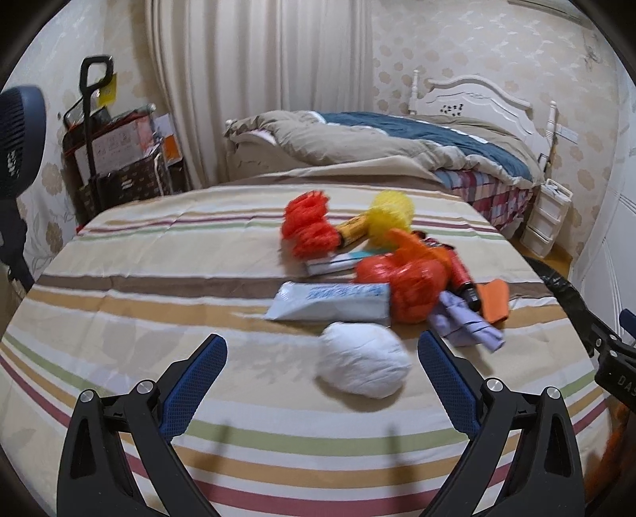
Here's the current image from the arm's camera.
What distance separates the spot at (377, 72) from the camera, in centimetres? 193.7
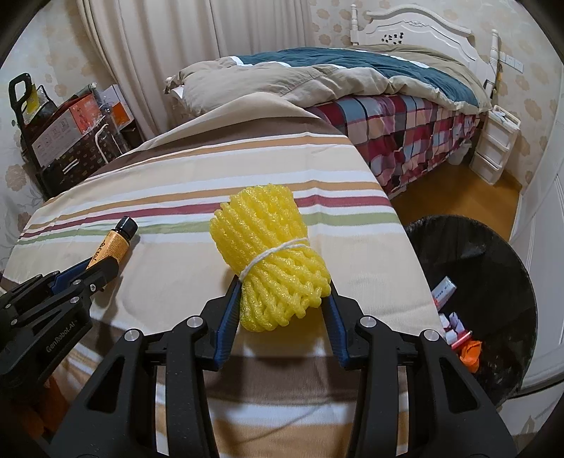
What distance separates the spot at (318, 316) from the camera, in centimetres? 11.6
